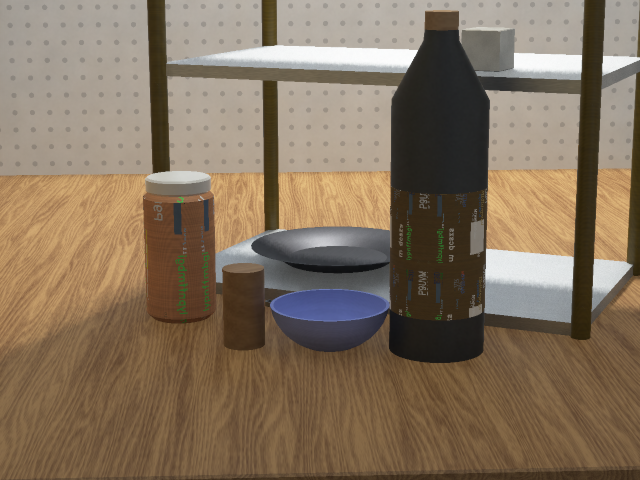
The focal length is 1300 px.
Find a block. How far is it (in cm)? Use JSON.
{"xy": [489, 48], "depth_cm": 127.8}
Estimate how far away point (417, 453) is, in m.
0.969
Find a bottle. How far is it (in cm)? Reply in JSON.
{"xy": [438, 201], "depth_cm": 114.4}
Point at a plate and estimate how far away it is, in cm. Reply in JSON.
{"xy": [328, 248], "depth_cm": 154.3}
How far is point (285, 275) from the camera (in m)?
1.435
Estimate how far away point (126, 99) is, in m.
2.115
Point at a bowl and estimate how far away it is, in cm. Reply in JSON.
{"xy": [329, 309], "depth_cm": 127.4}
